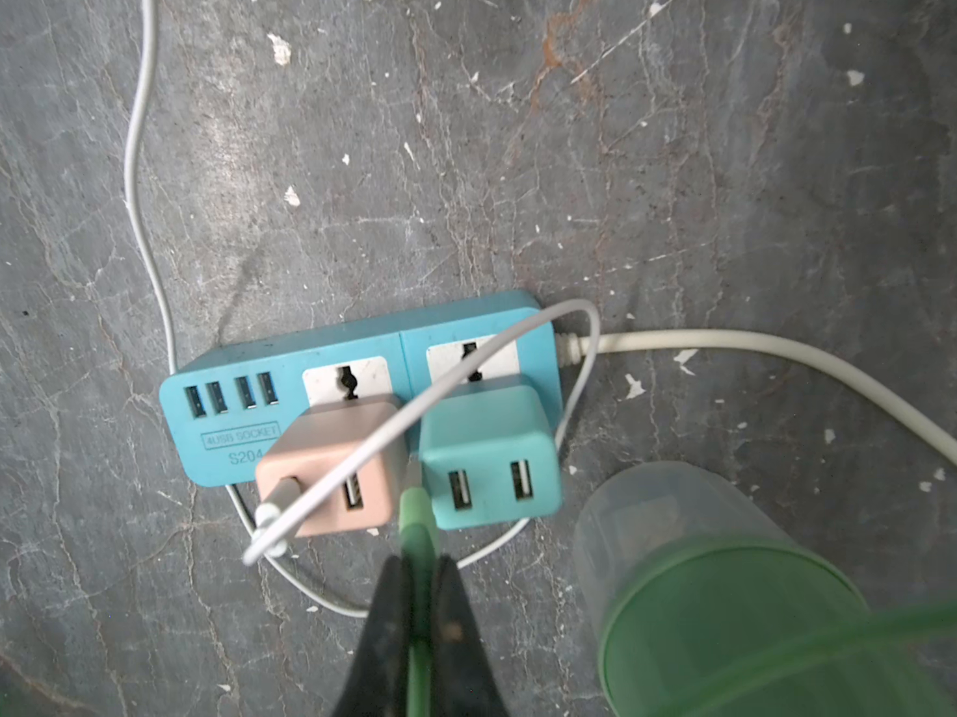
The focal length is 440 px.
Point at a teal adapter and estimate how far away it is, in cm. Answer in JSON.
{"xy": [487, 442], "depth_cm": 12.4}
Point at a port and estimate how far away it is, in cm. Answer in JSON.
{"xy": [461, 493], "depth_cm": 12.8}
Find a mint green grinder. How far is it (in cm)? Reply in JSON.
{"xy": [699, 585], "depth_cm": 13.4}
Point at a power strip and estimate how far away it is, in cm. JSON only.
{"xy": [231, 401], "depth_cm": 17.3}
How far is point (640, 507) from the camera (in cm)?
17.2
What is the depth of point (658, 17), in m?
0.16
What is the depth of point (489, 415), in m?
0.13
